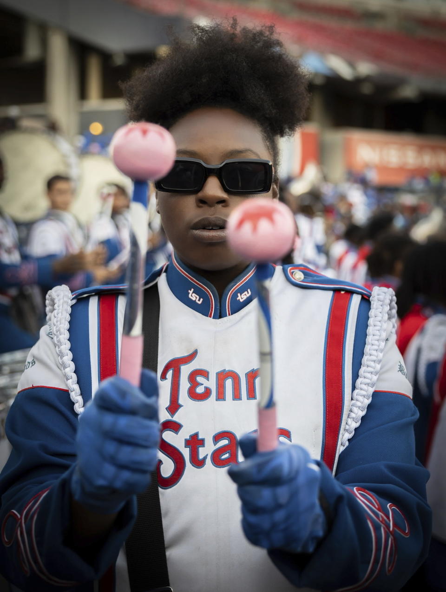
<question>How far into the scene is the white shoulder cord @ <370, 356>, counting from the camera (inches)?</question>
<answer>about 51in</answer>
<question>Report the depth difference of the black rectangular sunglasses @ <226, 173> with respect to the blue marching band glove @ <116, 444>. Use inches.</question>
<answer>about 11in</answer>
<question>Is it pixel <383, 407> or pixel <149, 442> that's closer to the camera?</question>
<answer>pixel <149, 442></answer>
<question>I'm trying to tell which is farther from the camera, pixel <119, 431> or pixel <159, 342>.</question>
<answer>pixel <159, 342></answer>
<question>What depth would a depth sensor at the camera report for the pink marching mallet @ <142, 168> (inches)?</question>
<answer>about 40in</answer>
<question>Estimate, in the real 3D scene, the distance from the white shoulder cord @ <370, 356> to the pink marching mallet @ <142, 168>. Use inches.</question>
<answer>about 17in</answer>
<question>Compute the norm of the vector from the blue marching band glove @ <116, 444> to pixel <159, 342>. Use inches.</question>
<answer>about 13in</answer>
